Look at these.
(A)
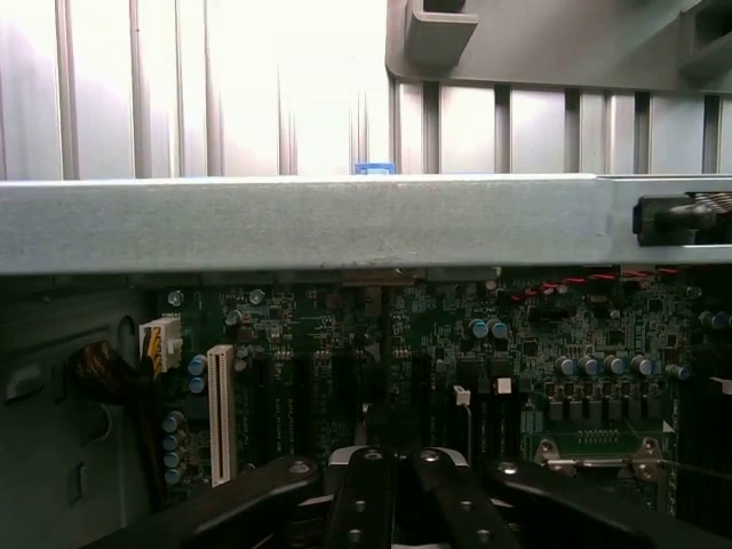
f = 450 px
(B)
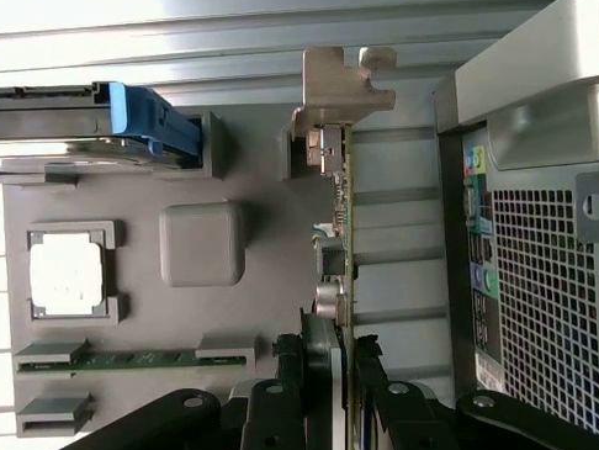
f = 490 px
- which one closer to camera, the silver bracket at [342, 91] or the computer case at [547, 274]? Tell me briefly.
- Pretty sure it's the silver bracket.
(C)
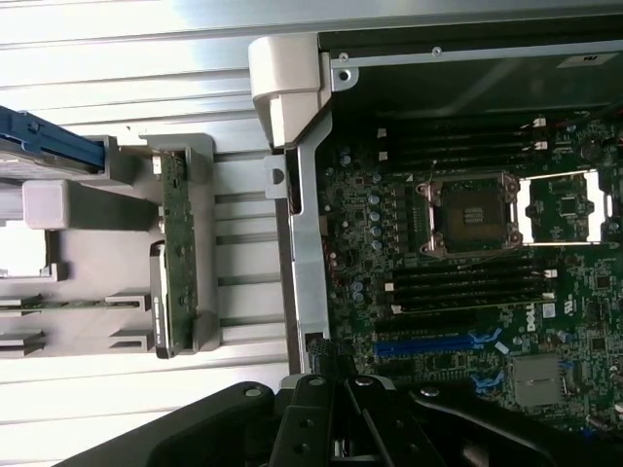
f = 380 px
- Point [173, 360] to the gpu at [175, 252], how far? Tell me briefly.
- approx 13.1 cm
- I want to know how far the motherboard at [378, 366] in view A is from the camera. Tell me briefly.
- Depth: 23.3 cm.
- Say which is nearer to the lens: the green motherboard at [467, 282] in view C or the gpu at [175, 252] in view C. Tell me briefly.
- The gpu, by the look of it.
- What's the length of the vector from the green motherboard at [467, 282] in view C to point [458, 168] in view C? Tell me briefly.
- I get 10.5 cm.
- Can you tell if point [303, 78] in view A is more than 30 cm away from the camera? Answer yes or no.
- No.
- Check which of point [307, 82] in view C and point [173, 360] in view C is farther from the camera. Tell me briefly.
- Point [173, 360] in view C, it's more distant.
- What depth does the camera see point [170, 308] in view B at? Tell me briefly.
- About 31.6 cm from the camera.
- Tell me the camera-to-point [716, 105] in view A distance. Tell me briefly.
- 25.1 cm.
